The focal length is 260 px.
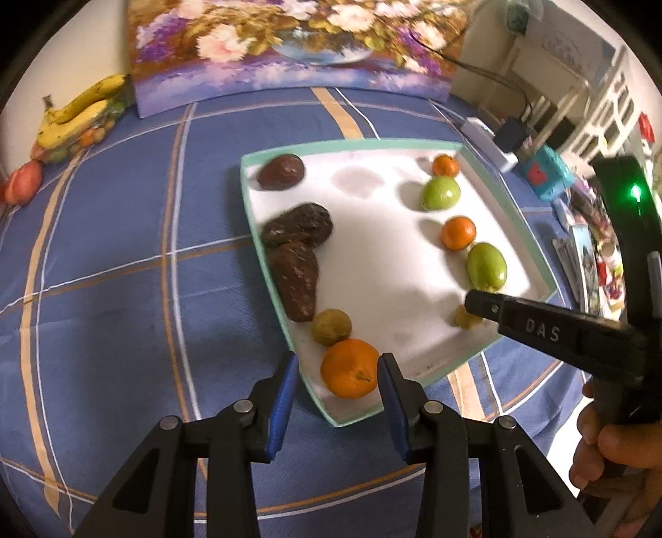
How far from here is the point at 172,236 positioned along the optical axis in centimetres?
18.8

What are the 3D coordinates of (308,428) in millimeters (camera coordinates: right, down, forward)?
(-17, 93, 153)

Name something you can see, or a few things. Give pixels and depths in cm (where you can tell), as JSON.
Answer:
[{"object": "blue checked tablecloth", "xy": [124, 269], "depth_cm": 16.7}, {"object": "flower painting", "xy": [290, 46]}, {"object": "small brownish fruit", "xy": [331, 327], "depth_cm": 16.2}, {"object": "small olive fruit", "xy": [466, 317]}, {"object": "orange", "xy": [350, 368], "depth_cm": 14.3}, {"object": "red fruit", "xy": [23, 182]}]

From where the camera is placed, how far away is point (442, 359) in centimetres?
18.8

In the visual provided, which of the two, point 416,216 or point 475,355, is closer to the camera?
point 475,355

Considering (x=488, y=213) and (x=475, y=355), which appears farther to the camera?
(x=488, y=213)

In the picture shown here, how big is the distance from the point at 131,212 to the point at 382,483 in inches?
12.87

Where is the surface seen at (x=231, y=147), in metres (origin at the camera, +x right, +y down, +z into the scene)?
(-0.115, -0.160, 0.235)

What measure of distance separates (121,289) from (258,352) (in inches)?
5.36

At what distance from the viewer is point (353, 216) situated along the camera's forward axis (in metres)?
0.22

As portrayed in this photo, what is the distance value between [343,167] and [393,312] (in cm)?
16.0

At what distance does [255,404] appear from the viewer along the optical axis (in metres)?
0.08

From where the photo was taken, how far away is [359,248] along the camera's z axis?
0.21 metres

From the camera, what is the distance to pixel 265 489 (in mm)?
130

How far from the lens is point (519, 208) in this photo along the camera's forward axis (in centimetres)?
29.5

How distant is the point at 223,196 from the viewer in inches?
8.31

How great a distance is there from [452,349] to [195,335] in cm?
20.3

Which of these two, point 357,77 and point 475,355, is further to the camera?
point 357,77
